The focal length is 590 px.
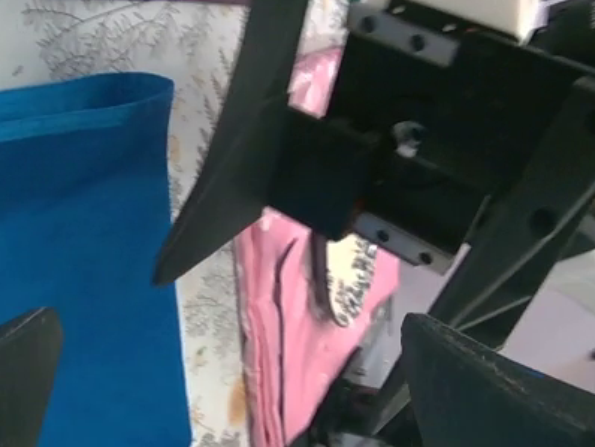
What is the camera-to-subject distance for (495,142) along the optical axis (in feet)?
0.676

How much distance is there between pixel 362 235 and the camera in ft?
0.833

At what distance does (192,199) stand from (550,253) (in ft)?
0.404

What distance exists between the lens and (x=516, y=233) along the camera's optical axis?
0.612 feet

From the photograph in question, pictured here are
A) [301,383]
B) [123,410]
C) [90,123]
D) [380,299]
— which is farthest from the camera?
[380,299]

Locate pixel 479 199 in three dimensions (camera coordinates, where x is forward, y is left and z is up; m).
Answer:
(0.226, -0.067, 0.009)

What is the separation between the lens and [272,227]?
457mm

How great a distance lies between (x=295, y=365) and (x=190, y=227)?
0.370 m

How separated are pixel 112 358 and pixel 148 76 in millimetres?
140

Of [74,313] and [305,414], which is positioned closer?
[74,313]

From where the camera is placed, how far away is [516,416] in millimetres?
91

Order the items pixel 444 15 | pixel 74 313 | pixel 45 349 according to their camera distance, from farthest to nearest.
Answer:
pixel 74 313, pixel 444 15, pixel 45 349

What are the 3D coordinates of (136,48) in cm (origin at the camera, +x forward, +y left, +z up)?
(30.3, 8.4, 9.1)

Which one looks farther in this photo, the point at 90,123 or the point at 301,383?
the point at 301,383

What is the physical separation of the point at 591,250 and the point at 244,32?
22.4 centimetres

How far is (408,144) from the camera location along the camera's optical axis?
232 mm

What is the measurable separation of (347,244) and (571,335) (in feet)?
1.415

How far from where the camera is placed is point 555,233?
199mm

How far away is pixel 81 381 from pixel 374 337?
2.137ft

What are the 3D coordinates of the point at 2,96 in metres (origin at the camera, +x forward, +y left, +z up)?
(0.216, 0.113, 0.049)

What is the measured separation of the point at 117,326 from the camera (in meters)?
0.286

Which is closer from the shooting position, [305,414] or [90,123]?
[90,123]

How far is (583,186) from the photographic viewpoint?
0.595 feet
